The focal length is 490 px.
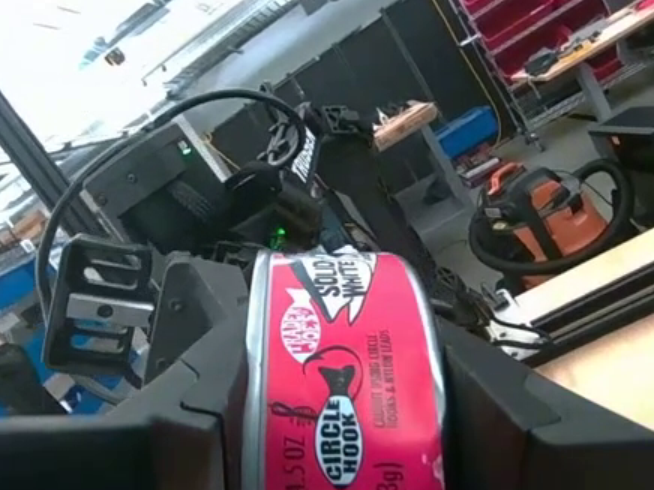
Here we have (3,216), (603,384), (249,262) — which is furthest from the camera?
(3,216)

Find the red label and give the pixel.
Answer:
(342, 372)

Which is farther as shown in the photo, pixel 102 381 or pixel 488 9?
pixel 488 9

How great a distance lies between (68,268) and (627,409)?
1.848ft

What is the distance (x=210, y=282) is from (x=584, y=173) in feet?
8.02

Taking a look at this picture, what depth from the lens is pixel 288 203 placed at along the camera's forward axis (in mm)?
324

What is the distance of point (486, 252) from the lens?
207.4 cm

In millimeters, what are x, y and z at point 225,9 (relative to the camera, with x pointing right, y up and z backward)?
(-919, 2121, -4264)

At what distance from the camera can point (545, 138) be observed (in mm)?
3776

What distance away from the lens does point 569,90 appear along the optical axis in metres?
3.73

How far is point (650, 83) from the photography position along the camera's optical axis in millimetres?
3150

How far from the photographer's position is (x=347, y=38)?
12.870 feet

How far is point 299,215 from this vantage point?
1.097 ft

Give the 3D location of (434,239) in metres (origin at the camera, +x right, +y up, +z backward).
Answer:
(0.635, 0.037, -2.948)

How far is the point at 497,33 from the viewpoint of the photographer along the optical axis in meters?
3.72

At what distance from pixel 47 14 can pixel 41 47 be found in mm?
272

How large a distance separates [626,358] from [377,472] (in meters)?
0.62

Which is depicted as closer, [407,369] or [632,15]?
[407,369]
